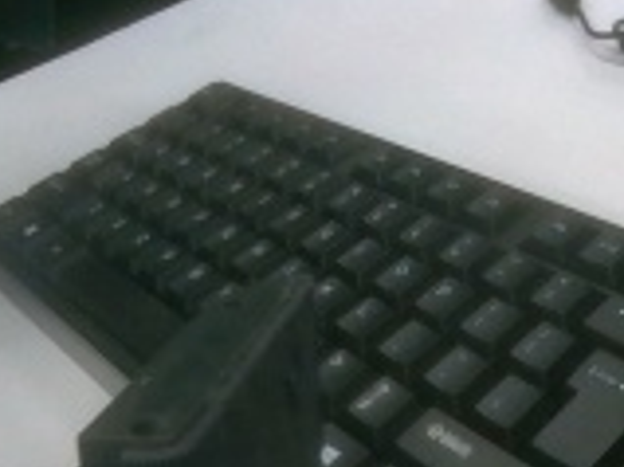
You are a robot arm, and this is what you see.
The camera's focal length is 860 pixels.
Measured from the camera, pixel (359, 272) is 26.8 centimeters away.
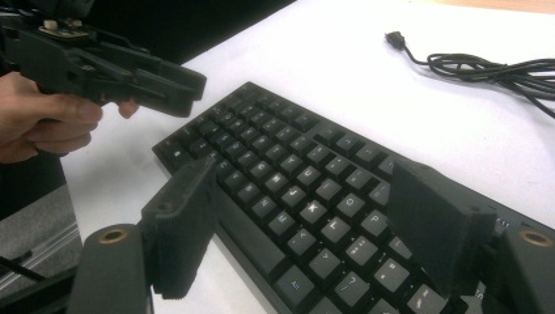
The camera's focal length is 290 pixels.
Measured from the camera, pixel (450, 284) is 6.9 centimeters away.
